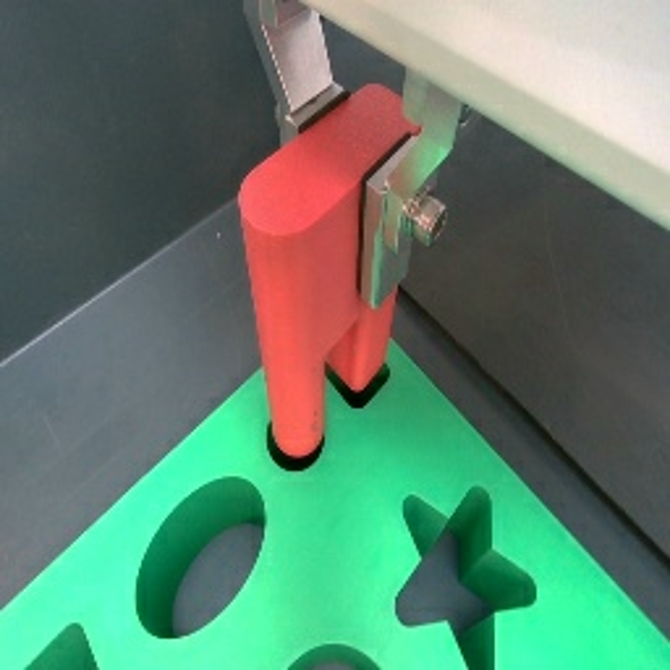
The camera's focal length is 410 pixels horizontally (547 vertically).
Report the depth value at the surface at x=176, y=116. around 27.8 cm
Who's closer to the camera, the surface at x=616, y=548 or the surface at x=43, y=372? the surface at x=616, y=548
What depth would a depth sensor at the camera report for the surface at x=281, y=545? around 16.5 cm
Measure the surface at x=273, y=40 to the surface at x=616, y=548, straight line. around 24.7 cm
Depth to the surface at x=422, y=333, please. around 27.6 cm
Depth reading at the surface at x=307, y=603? around 15.6 cm
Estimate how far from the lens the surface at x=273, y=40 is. around 11.3 cm
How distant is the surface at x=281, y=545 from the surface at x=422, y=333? around 15.3 cm
